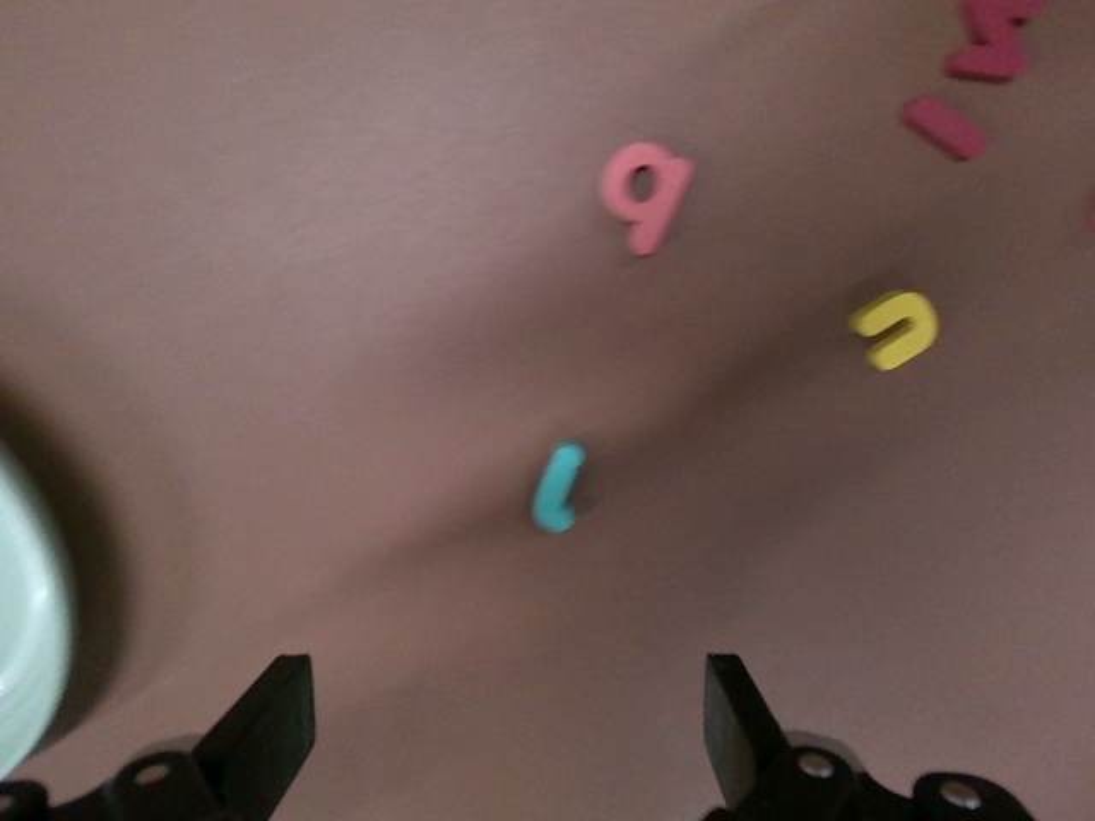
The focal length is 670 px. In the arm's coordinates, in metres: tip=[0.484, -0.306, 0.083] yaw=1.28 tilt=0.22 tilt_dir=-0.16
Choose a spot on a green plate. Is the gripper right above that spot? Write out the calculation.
Green plate: at (36, 594)
Spot straight below the gripper: (517, 510)
Error right in the image ≈ -0.174 m
Error up in the image ≈ -0.020 m
Image right, in the arm's axes = (cos(yaw), sin(yaw)) = (cos(1.28), sin(1.28)) = (0.287, 0.958)
Image up, in the arm's axes = (-sin(yaw), cos(yaw)) = (-0.958, 0.287)
Move = error right · image right + error up · image up = -0.174 · (0.287, 0.958) + (-0.020) · (-0.958, 0.287) = (-0.031, -0.172) m
New position = tip + move = (0.484, -0.306) + (-0.031, -0.172) = (0.453, -0.478) m
Distance to move = √((-0.031)² + (-0.172)²) = 0.175 m
Lined up (within 0.02 m)? 0.175 ≥ 0.02, so no
